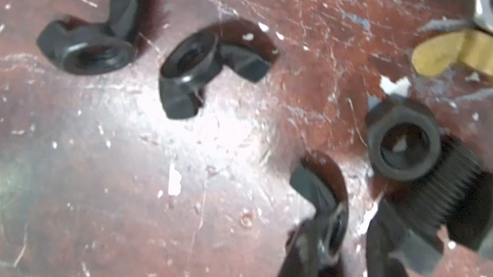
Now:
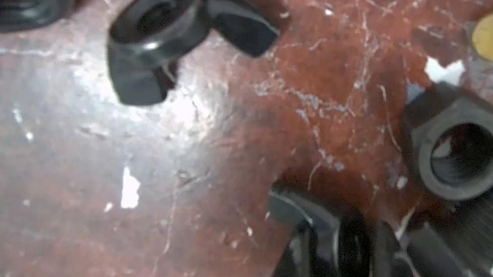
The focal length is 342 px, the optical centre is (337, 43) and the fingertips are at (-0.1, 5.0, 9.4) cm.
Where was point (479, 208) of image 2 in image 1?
[423, 187]
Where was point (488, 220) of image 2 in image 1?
[429, 196]
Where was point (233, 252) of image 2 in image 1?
[248, 228]
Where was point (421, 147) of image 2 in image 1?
[373, 142]
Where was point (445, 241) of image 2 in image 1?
[396, 211]
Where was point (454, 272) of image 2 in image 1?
[400, 232]
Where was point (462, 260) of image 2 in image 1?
[409, 225]
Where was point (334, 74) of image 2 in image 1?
[313, 91]
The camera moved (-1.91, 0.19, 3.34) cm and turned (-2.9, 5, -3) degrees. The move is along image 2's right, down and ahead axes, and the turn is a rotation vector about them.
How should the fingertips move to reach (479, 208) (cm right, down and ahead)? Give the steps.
In image 1: (423, 187)
Lens distortion: small
Without the rotation = (423, 187) rotated by (2.9, -5, 3) degrees = (384, 168)
Disparity in x = 384 − 479 = -95 px
Pixels from centre = 384 − 337 = 47 px
Depth = (focal length × move right − pixels from centre × move ahead) / disparity = (342 × (-1.91) − 47 × 3.34) / (-95) = (-653.22 − 156.98) / (-95) = -810.2 / (-95) = 8.5 cm
Right of the camera ≈ 3.6 cm
Down from the camera ≈ 3.9 cm
Offset = (right, down, depth) − fingertips = (3.6, 3.9, 8.5) − (-0.1, 5.0, 9.4) = (3.7, -1.1, -0.9) cm
Would the fingertips close on that exact spot? maybe
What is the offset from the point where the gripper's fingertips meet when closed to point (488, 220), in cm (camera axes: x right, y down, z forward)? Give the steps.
In image 1: (429, 196)
Lens distortion: small
Without the rotation = (429, 196) rotated by (2.9, -5, 3) degrees = (389, 177)
Disparity in x = 389 − 488 = -99 px
Pixels from centre = 389 − 337 = 52 px
Depth = (focal length × move right − pixels from centre × move ahead) / disparity = (342 × (-1.91) − 52 × 3.34) / (-99) = (-653.22 − 173.68) / (-99) = -826.9 / (-99) = 8.4 cm
Right of the camera ≈ 3.7 cm
Down from the camera ≈ 4.1 cm
Offset = (right, down, depth) − fingertips = (3.7, 4.1, 8.4) − (-0.1, 5.0, 9.4) = (3.8, -0.9, -1.0) cm
Would the fingertips close on that exact spot? maybe
